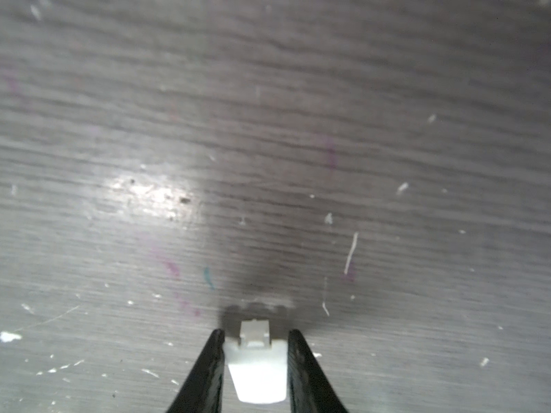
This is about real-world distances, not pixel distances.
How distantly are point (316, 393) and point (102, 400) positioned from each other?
0.456 ft

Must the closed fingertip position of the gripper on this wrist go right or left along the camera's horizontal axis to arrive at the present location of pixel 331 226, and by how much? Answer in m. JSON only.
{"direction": "right", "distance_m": 0.026}

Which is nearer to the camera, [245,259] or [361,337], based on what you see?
[245,259]

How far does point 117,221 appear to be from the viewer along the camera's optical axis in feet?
0.23

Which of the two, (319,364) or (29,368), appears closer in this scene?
(319,364)

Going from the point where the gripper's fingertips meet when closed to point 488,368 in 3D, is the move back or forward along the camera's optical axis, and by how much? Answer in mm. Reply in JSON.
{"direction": "forward", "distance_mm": 22}

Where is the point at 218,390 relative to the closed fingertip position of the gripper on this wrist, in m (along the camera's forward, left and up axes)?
(-0.016, 0.011, -0.008)

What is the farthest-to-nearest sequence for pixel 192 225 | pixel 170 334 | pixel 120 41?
pixel 170 334
pixel 192 225
pixel 120 41

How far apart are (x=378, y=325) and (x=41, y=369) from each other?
6.62 inches

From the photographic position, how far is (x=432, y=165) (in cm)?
6.6

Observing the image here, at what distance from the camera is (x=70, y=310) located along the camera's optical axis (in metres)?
0.09

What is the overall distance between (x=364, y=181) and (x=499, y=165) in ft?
0.12

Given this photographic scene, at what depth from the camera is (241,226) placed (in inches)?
2.86

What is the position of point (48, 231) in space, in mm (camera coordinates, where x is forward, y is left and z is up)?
(70, 75, -8)

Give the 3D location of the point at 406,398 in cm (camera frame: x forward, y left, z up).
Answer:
(13.0, -7.0, -9.7)

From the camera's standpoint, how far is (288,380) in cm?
10.2

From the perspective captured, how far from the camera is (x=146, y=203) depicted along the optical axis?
6.7 centimetres

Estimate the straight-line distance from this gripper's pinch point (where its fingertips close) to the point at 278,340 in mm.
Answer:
11

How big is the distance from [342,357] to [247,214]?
0.08 metres

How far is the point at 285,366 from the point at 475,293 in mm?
77

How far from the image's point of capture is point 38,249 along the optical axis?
74 mm

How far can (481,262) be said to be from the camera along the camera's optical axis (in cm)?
8.4

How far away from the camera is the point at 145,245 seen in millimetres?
75

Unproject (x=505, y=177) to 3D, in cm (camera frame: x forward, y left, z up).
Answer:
(6.9, -6.2, 0.7)

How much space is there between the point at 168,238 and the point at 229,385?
0.296 feet

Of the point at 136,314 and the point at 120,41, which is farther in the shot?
the point at 136,314

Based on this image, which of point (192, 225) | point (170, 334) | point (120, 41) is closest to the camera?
point (120, 41)
